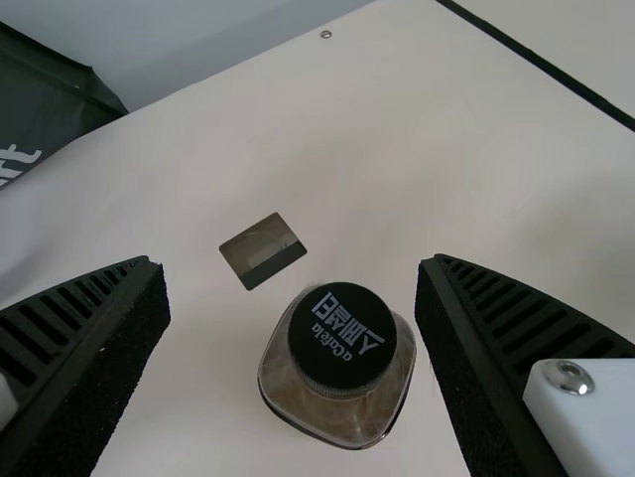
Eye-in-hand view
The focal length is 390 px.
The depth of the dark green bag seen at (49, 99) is 0.350 m.
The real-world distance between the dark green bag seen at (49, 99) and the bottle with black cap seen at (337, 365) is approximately 0.372 m.
